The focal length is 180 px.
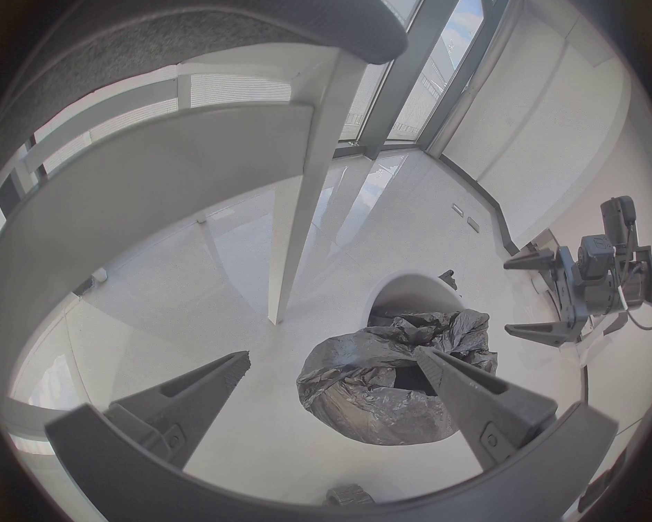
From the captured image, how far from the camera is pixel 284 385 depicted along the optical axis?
1.123 feet

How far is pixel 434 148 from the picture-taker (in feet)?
6.526

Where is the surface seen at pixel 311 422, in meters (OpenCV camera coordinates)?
(-0.031, 0.352, 0.309)

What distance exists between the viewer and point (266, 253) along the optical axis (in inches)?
20.46

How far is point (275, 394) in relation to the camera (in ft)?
1.066

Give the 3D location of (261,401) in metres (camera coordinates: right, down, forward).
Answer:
(-0.137, 0.298, 0.309)

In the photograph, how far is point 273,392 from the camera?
32.7 centimetres

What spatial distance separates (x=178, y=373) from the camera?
0.283m

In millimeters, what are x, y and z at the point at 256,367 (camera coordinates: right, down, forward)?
(-154, 236, 348)

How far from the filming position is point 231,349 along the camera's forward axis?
352mm

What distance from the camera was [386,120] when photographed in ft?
2.911

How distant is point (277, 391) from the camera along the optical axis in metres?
0.330
